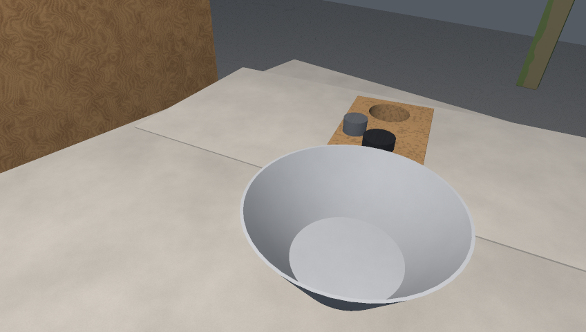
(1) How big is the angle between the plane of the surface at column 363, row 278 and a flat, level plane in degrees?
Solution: ~0 deg
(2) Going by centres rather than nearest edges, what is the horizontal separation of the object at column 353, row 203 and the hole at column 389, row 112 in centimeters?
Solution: ~21.4 cm
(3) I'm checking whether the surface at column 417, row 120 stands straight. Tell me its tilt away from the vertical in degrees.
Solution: ~90 deg
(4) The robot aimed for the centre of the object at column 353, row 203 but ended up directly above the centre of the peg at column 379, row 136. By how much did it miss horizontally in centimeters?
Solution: ~13.4 cm
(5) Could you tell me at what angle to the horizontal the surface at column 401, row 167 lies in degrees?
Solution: ~60 deg
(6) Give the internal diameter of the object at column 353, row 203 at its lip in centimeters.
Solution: ~14.7 cm
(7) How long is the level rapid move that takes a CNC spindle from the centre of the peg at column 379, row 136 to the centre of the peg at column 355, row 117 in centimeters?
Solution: ~3.7 cm
